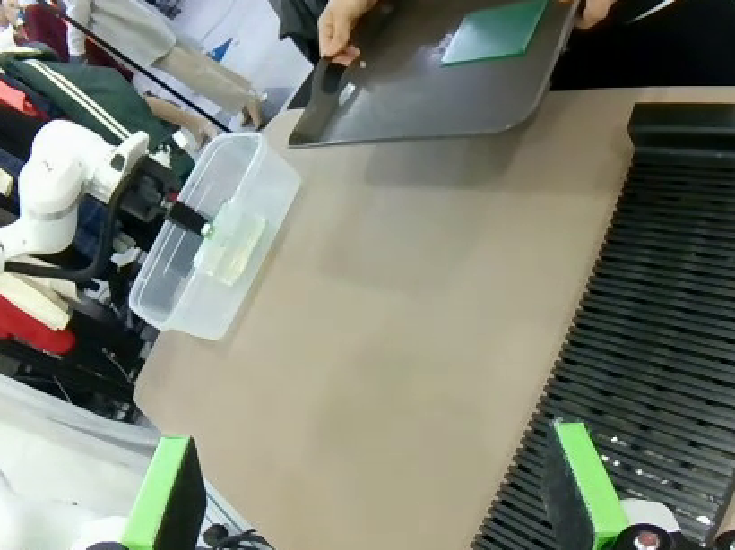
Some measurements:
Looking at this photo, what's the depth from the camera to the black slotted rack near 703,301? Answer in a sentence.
The black slotted rack near 703,301 sits 448 millimetres from the camera.

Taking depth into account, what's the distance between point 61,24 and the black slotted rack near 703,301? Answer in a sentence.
The actual distance between point 61,24 and the black slotted rack near 703,301 is close to 3626 millimetres.

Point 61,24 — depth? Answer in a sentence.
The range from the camera to point 61,24 is 3148 millimetres.

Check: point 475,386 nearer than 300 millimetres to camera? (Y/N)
N

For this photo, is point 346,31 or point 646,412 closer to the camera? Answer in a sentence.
Of point 346,31 and point 646,412, the shallower in depth is point 646,412.

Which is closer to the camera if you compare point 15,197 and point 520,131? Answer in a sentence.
Of the two, point 15,197 and point 520,131, the one nearest the camera is point 520,131.

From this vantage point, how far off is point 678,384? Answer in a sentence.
In this image, the depth of point 678,384 is roughly 435 millimetres.

